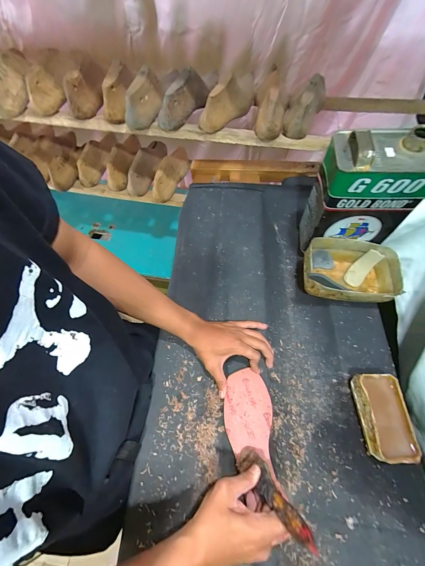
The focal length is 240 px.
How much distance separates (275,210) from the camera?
0.677m

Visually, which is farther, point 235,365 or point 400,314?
point 400,314

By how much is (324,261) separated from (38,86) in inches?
28.25

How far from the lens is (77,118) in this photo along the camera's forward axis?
0.526m

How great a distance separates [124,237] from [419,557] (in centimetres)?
105.6

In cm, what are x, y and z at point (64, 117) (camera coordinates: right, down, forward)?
(-33.1, -37.2, 54.0)

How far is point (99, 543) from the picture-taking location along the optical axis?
0.367m

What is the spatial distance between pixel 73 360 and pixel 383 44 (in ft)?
3.563

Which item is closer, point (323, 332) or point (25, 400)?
point (25, 400)

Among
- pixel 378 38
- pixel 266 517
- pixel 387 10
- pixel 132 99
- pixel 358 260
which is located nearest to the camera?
pixel 266 517

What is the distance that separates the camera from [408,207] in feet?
1.384

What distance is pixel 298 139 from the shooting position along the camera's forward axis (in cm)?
50.4

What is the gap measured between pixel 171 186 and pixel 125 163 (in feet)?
0.496

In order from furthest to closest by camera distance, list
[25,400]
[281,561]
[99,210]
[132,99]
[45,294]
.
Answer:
[99,210]
[132,99]
[281,561]
[45,294]
[25,400]

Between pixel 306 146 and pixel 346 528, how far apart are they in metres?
0.680

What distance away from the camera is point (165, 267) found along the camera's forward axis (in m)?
0.903

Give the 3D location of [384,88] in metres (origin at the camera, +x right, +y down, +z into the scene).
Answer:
(0.556, -0.629, 0.780)

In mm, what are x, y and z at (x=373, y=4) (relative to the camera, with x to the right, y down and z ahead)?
(427, -736, 636)

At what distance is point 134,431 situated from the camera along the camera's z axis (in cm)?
35.7

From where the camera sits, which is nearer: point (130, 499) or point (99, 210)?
point (130, 499)

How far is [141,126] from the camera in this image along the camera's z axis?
50.6 cm

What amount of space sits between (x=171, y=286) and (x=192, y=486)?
36.4 cm

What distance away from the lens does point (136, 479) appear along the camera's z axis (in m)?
0.387
